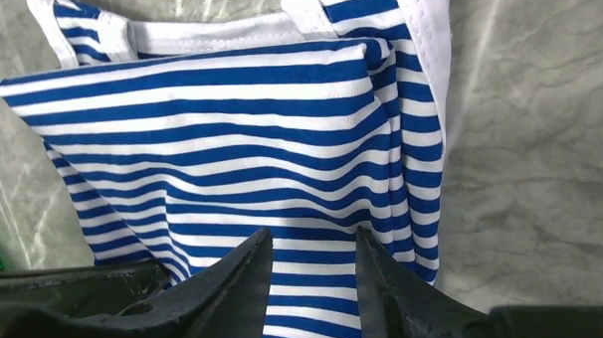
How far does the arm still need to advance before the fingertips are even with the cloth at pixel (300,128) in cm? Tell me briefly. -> 1.2cm or so.
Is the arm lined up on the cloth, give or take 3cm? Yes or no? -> No
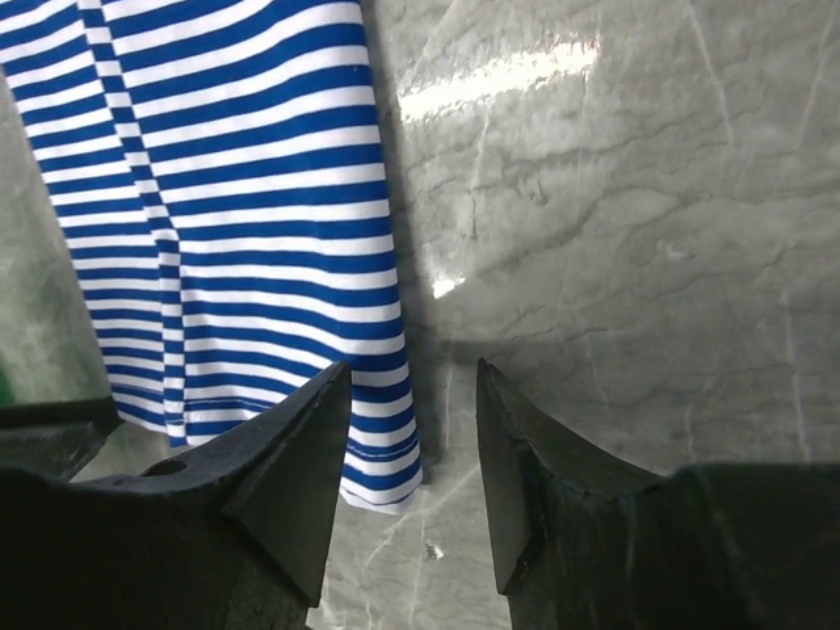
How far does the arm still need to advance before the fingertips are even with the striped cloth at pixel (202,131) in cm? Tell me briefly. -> 6.8cm or so.
